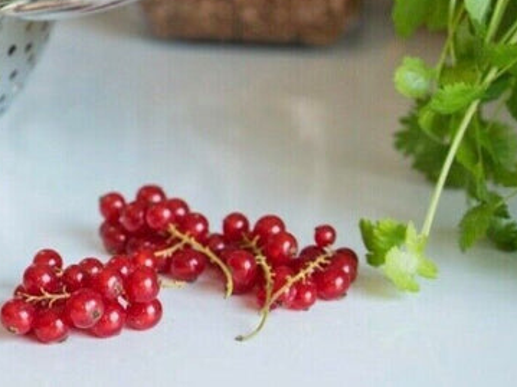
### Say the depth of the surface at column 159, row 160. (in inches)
It's about 37.9 in away.

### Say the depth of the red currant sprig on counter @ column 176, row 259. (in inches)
It's about 34.3 in away.

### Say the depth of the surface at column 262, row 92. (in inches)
It's about 40.4 in away.

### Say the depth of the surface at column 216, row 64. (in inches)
It's about 41.6 in away.

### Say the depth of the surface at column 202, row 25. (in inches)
It's about 42.0 in away.

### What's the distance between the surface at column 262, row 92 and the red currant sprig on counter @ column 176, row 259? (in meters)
I'd say 0.167 m.

